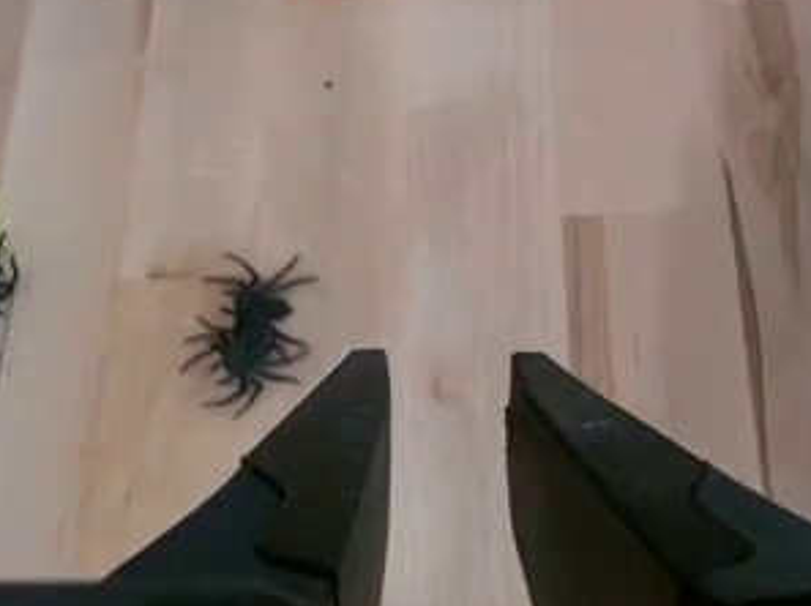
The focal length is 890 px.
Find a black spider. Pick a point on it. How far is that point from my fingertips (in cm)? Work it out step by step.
Where the fingertips would meet: at (465, 400), depth ≈ 10.9 cm
Black spider: at (244, 328), depth ≈ 24.9 cm
Forward = object depth - fingertip depth = 24.9 - 10.9 = 14.0 cm
Right of the fingertips ≈ -4.8 cm
Down from the fingertips ≈ 0.4 cm
Straight-line distance = sqrt(forward^2 + right^2 + down^2) = sqrt(14.0^2 + (-4.8)^2 + 0.4^2) = 14.8 cm
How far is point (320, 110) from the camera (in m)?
0.270
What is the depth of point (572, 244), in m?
0.239
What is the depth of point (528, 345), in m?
0.232
